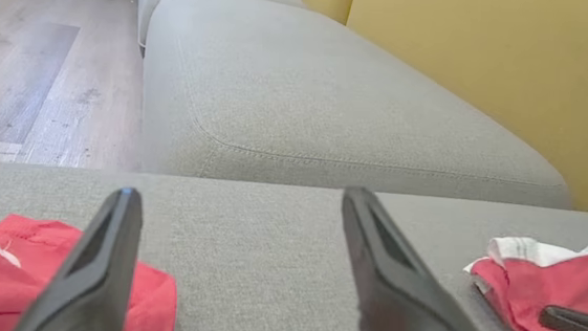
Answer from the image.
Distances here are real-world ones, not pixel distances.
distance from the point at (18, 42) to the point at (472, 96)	153.3cm
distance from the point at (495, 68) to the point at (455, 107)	17.9cm
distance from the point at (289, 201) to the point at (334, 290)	11.0cm
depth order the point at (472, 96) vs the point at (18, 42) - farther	the point at (18, 42)
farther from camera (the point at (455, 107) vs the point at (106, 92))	the point at (106, 92)
